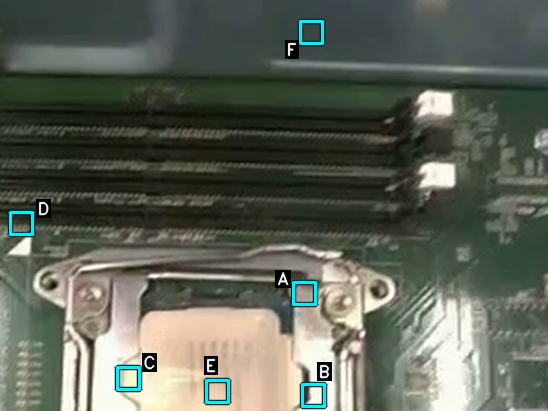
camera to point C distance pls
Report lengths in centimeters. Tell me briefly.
Depth: 19.5cm.
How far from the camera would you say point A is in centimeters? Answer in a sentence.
I'd estimate 20.9cm.
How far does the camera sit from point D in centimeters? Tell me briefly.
Around 20.8cm.
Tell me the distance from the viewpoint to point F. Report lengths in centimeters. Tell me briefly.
Approximately 20.9cm.
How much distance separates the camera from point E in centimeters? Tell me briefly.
Maybe 19.6cm.
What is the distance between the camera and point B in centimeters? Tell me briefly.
Close to 20.1cm.
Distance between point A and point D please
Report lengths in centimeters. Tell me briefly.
Close to 8.5cm.
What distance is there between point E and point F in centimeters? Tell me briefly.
About 10.1cm, straight-line.
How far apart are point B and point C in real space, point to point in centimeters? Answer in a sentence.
That's roughly 5.1cm.
